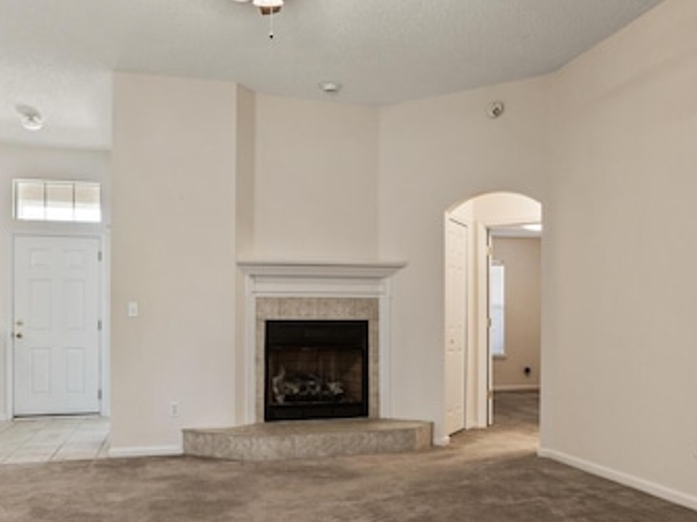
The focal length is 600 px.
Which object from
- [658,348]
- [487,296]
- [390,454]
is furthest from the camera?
[487,296]

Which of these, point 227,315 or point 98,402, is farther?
point 98,402

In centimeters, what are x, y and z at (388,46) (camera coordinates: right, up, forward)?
(28, 152, 449)

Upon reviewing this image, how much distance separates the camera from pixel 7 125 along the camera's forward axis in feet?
20.1

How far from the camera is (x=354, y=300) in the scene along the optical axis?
5522 mm

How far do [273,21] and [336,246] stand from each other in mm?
2103

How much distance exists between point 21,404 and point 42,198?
7.60ft

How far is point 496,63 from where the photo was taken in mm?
4821

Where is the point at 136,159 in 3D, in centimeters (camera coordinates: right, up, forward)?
(-172, 81, 493)

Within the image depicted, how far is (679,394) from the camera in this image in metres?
3.61

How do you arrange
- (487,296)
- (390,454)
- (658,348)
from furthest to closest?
(487,296), (390,454), (658,348)

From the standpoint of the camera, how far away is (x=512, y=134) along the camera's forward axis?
16.9ft

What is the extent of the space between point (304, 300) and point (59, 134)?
3306mm

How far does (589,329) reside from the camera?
4.42m

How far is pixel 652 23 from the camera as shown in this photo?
4017 millimetres

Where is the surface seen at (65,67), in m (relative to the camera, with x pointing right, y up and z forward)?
(-2.21, 1.49, 4.80)

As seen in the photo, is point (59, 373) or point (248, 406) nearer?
point (248, 406)

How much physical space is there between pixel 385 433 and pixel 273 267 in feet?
5.59

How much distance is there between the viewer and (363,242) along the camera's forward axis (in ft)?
18.6

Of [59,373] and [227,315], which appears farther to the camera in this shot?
[59,373]

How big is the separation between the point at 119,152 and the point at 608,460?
4.36m

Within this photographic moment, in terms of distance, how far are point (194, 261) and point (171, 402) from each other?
3.86ft

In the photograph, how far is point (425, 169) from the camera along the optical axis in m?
5.55
